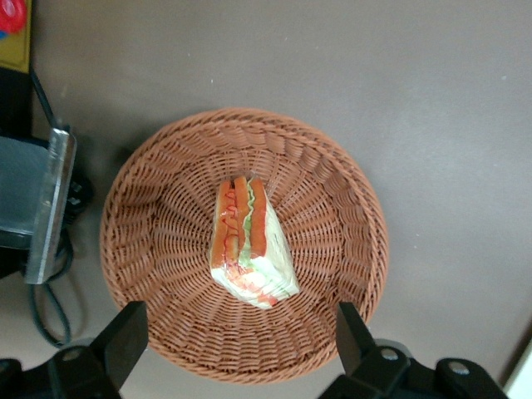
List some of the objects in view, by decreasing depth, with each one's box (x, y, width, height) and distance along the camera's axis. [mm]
brown wicker basket: [101, 109, 286, 275], 369 mm
wrapped sandwich: [210, 176, 89, 132], 243 mm

